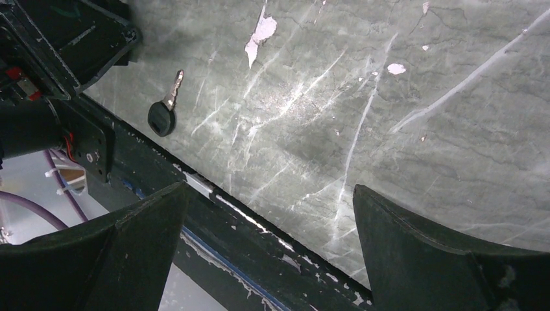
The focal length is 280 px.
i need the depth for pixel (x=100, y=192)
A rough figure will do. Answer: roughly 34 cm
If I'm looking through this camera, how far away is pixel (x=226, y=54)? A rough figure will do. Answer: roughly 19 cm
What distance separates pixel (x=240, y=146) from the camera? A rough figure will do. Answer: roughly 21 cm
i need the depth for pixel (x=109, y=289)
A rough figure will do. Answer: roughly 8 cm
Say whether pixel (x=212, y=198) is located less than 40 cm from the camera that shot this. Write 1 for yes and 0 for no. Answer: 1
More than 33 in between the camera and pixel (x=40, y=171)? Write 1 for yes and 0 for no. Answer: 0
